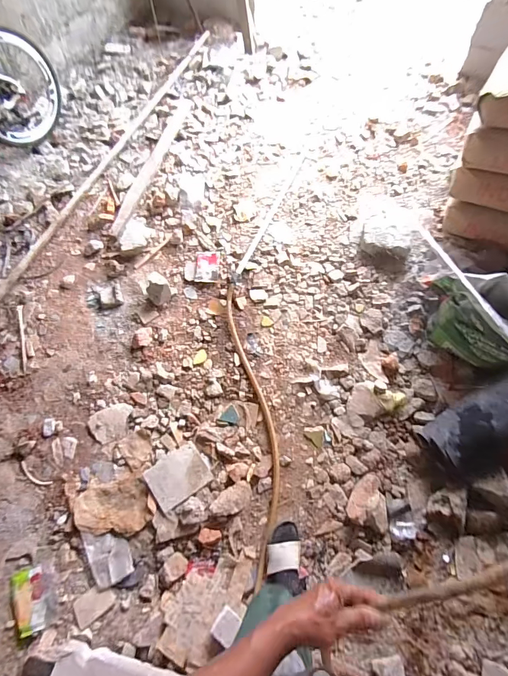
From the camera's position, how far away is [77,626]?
3.645 feet

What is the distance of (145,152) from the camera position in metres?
1.891

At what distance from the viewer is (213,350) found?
1446 mm

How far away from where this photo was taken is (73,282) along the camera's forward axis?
1.607 metres

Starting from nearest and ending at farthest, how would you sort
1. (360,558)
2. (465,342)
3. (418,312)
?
(360,558) < (465,342) < (418,312)

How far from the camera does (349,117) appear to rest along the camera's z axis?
1.979 metres

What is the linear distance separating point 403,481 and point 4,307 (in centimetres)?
170.1

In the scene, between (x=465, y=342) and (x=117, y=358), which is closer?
(x=465, y=342)

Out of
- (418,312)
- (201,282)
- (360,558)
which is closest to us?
(360,558)

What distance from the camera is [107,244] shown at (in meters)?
1.680

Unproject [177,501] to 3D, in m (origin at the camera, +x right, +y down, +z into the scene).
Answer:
(-0.251, 0.540, 1.230)

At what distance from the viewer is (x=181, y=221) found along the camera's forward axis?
170.6 centimetres

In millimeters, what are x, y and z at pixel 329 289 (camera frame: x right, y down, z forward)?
(316, -204, 1504)

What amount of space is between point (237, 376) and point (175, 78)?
1.890 metres

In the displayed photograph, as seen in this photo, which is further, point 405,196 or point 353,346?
point 405,196

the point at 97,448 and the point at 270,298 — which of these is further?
the point at 270,298

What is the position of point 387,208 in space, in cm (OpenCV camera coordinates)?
(61.5, -60.1, 163.9)

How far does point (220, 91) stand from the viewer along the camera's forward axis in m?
2.082

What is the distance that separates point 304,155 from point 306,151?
0.096 feet

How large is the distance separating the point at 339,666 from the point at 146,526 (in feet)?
2.245

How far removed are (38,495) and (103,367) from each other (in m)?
0.480

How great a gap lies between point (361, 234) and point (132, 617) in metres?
1.588

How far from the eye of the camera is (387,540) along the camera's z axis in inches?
45.18
